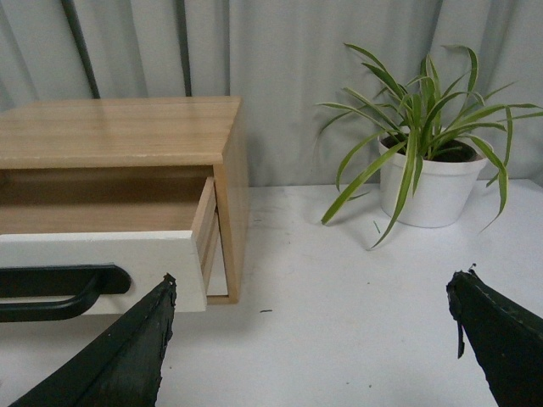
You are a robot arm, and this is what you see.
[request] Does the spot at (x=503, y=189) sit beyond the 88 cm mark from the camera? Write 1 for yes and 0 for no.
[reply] 0
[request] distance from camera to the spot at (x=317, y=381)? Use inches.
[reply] 13.5 in.
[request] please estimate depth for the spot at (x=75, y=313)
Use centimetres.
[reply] 23.2 cm.
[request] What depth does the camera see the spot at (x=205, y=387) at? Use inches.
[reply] 13.4 in.
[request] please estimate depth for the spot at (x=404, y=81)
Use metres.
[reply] 0.589 m.
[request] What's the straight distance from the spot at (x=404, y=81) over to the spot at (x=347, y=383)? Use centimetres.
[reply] 49.6 cm.
